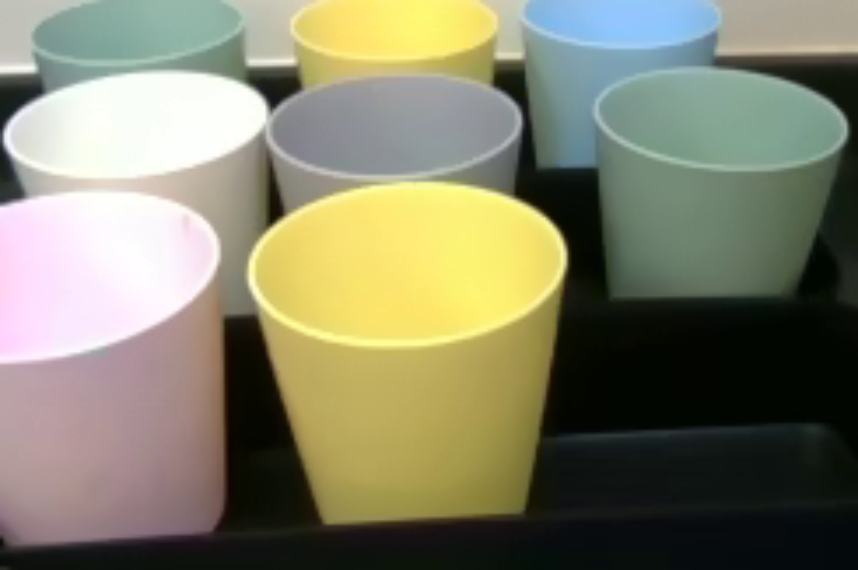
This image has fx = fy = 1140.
(1) Would the yellow cup located at [404, 274] be narrow enough to fit between fingers spread 3 centimeters apart? (Y/N)
Solution: N.
(2) Is the black tray located at [754, 466] found to the left or right of the pink cup located at [47, 302] in this wrist-cam image?
Solution: right
(3) Considering only the image's vertical axis, to reach the yellow cup located at [404, 274], which way does the black tray located at [754, 466] need to move?
Solution: up
(4) Hey, in this wrist-cam shot, is the pink cup located at [47, 302] down or up from the black tray located at [754, 466]?
Solution: up
(5) Horizontal direction for moving the black tray located at [754, 466] to the yellow cup located at [404, 274]? (left/right)
Solution: left
